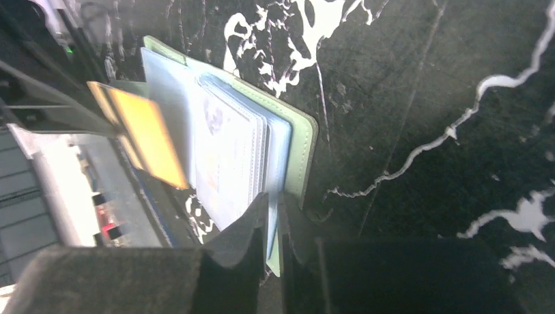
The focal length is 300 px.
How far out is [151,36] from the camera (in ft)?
0.74

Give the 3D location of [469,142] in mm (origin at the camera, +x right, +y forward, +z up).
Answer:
(54, 82, 4)

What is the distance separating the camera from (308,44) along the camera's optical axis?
115 mm

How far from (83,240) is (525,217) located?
2517 millimetres

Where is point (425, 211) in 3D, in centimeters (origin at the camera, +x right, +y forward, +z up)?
(5.0, 9.9, -1.8)

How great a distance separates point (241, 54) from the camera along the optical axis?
0.15 meters

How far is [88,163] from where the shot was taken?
2.566 feet

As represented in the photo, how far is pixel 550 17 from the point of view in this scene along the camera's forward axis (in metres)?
0.06

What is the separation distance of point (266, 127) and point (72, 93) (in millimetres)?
156

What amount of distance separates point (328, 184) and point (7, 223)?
2626mm

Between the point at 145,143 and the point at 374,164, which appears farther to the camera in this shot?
the point at 145,143

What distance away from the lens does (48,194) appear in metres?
2.16

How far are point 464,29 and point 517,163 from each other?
1.45 inches

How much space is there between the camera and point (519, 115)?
0.07 meters

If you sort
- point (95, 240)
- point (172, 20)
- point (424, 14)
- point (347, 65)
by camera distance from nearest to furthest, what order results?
1. point (424, 14)
2. point (347, 65)
3. point (172, 20)
4. point (95, 240)

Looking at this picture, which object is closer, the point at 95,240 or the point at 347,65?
the point at 347,65

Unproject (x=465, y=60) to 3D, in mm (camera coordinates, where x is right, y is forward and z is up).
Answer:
(49, 77, 25)

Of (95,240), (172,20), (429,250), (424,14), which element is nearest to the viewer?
(429,250)

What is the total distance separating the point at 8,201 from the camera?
2037mm

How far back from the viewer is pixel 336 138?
11.8 centimetres

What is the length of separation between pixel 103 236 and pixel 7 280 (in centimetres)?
146.5

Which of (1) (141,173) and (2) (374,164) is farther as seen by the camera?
(1) (141,173)

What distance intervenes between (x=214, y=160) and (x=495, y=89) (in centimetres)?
13.8
